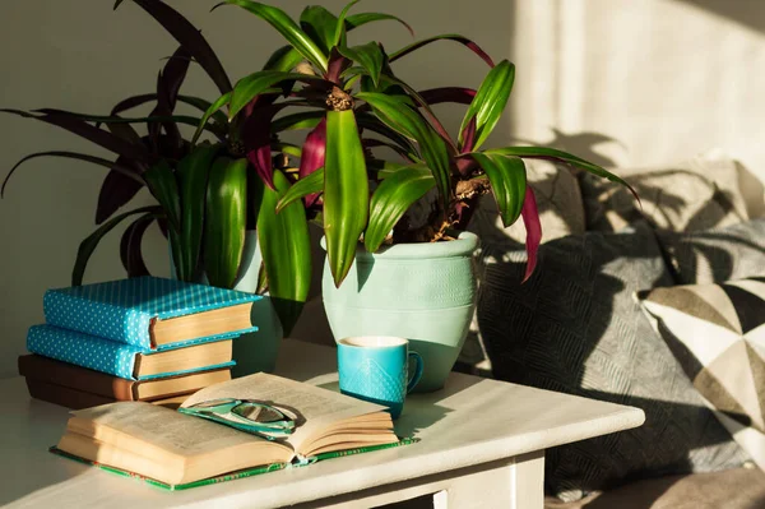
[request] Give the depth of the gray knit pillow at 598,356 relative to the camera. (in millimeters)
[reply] Roughly 1776 millimeters.
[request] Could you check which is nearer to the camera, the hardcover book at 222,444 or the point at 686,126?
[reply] The hardcover book at 222,444.
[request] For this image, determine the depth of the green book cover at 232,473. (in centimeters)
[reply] Roughly 118.8 centimeters.
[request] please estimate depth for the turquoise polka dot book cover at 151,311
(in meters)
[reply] Roughly 1.335 meters.
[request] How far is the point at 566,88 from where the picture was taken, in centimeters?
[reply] Roughly 232.6 centimeters.
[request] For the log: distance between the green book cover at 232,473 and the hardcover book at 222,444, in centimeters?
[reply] Roughly 2.3 centimeters.
